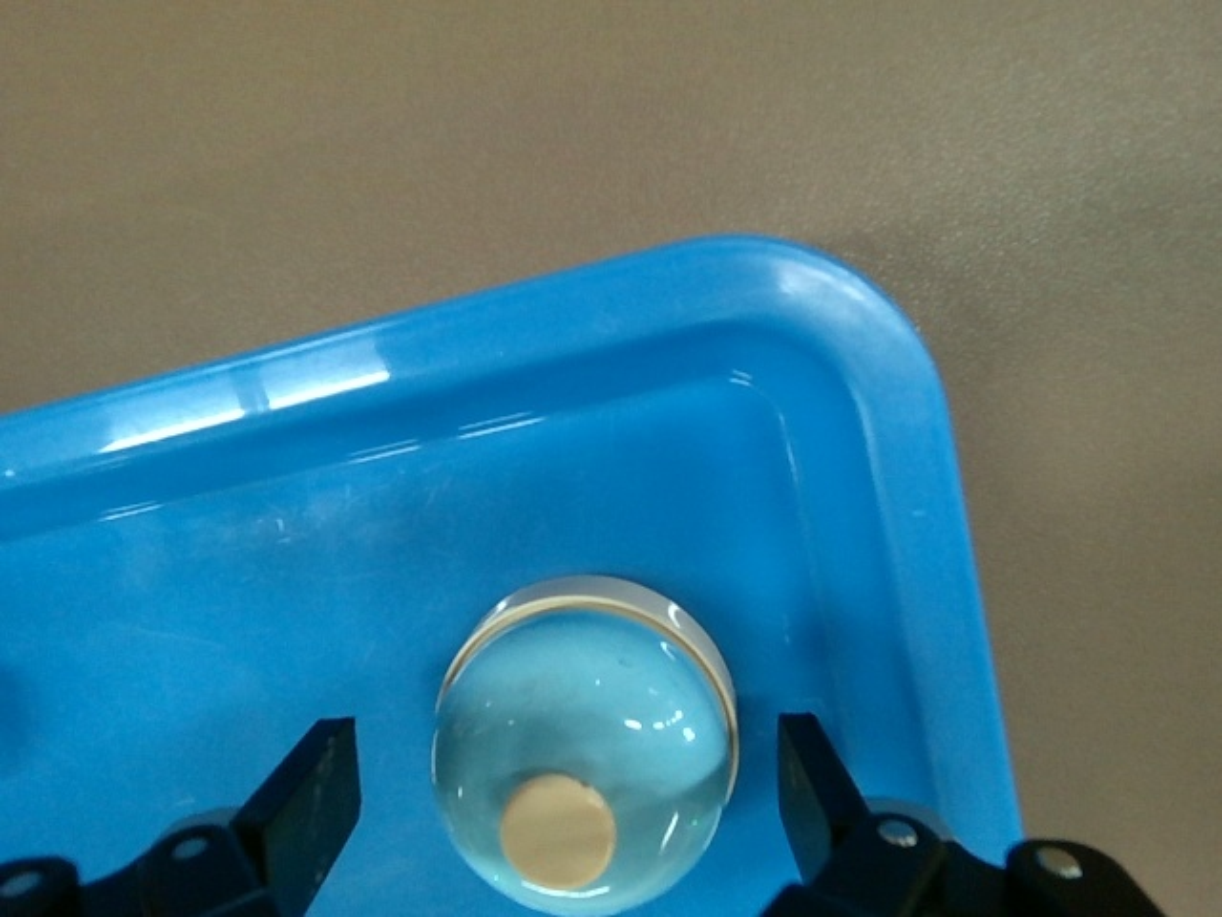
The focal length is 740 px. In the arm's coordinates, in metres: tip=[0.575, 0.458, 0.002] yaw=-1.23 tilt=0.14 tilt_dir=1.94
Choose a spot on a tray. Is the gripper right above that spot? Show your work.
Tray: pixel (256, 545)
Going straight down, the gripper lands at: (566, 730)
Error right in the picture ~ -0.073 m
Error up in the picture ~ 0.040 m
Picture right, in the arm's axes = (cos(yaw), sin(yaw)) = (cos(-1.23), sin(-1.23)) = (0.334, -0.942)
Picture up, in the arm's axes = (-sin(yaw), cos(yaw)) = (0.942, 0.334)
Move = error right * picture right + error up * picture up = -0.073 * (0.334, -0.942) + 0.040 * (0.942, 0.334) = (0.013, 0.082) m
Goal = tip + move = (0.575, 0.458) + (0.013, 0.082) = (0.588, 0.540) m
Length of the move = sqrt(0.013**2 + 0.082**2) = 0.083 m
Lined up (within 0.02 m)? 0.083 >= 0.02, so no
